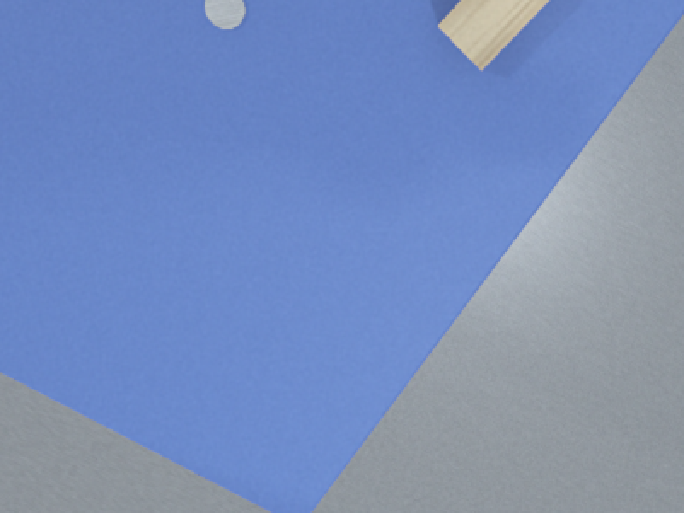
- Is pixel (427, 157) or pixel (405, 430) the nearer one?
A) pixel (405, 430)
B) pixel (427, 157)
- B
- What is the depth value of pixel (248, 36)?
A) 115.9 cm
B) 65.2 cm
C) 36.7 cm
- C
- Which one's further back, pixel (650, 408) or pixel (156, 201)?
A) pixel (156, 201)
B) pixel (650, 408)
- B
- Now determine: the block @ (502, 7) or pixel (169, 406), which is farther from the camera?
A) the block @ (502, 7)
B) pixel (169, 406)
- B
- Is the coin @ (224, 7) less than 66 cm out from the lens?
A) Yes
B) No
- A
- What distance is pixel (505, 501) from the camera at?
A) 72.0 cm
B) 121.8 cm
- B
